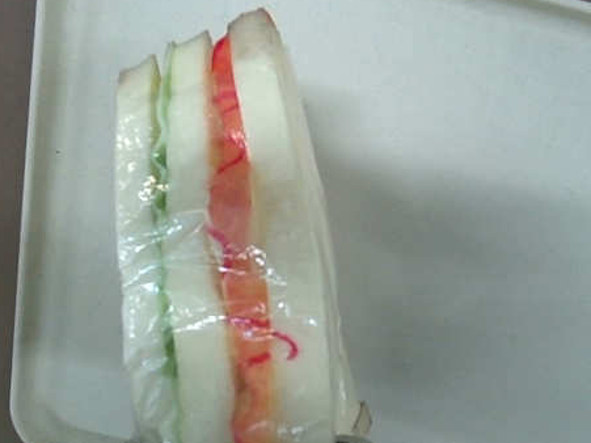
Estimate the camera's range to the point at (317,112). Tell me briefly. Answer: The point at (317,112) is at a depth of 0.21 m.
From this vantage point, how far off is the point at (548,165)? Tell me briefly. Answer: The distance from the camera to the point at (548,165) is 0.21 m.
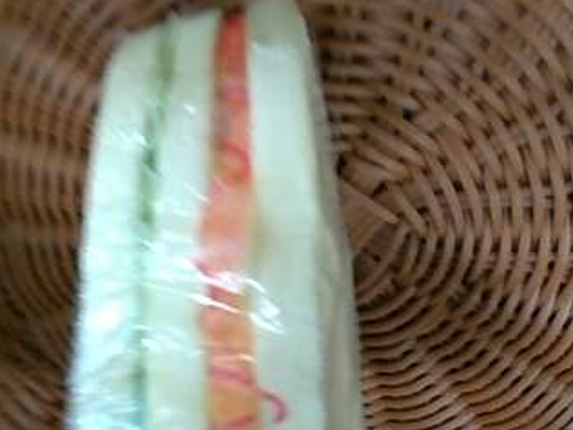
Estimate the camera's range to the point at (301,33). Tell me briefly. Answer: The point at (301,33) is at a depth of 0.16 m.
From this vantage point, how far off is the point at (37,93)? Tell me briefly. Answer: The distance from the camera to the point at (37,93) is 0.19 m.
